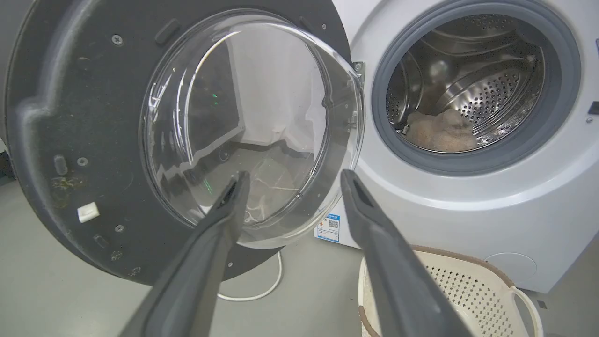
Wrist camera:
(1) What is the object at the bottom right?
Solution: It is a cream-coloured basket with holes in it.
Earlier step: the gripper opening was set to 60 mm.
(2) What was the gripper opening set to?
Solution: 60 mm
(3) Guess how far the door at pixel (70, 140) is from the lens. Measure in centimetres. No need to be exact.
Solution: 18
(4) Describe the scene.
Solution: A white front-loading washing machine stands with its round door swung wide open, and a light-coloured, fluffy-looking item lies in its metal drum. A cream basket with holes sits on the grey floor in front of it. Two dark gripper fingers reach in from the bottom of the picture.
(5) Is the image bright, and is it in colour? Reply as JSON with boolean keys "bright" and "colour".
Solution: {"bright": true, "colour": true}
